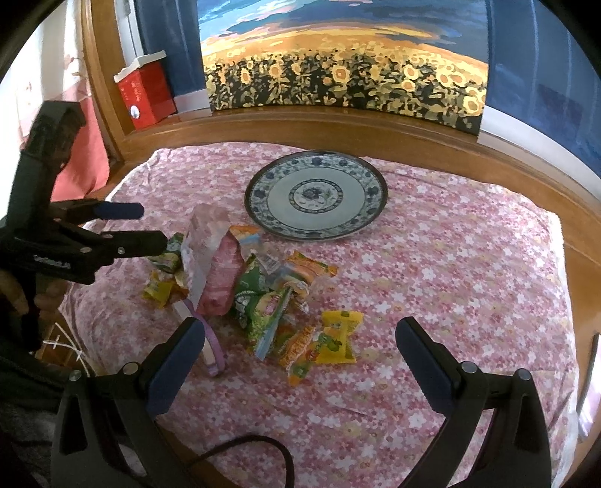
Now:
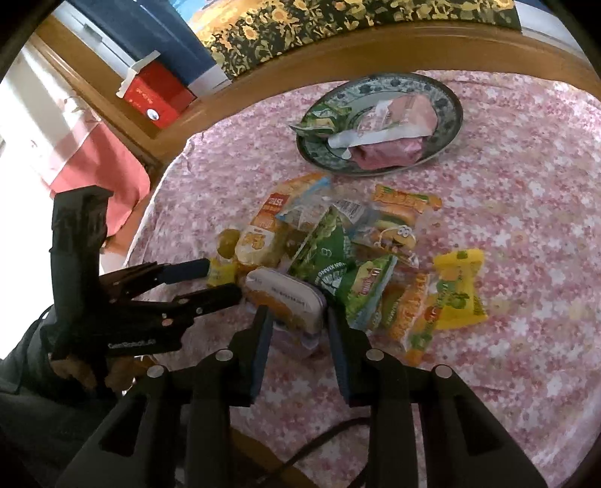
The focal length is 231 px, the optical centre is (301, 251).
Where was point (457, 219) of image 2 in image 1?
[349, 287]
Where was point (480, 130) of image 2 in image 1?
[397, 219]
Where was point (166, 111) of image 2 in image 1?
[147, 114]
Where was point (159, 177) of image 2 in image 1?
[118, 176]
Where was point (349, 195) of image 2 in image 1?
[272, 252]
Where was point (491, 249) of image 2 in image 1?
[371, 313]
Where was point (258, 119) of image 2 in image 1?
[221, 159]
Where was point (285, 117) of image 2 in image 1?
[243, 165]
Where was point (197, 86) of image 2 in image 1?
[182, 101]
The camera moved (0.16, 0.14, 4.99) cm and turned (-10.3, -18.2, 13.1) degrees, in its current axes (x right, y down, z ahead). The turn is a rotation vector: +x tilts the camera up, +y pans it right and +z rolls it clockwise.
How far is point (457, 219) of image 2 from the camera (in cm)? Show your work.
Same point in image 1: (349, 287)
Lens distortion: too large to triangulate
Depth by eye ≈ 12.6 cm
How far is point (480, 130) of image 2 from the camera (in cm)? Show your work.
Same point in image 1: (397, 219)
Lens distortion: too large to triangulate
Depth by eye ≈ 13.9 cm
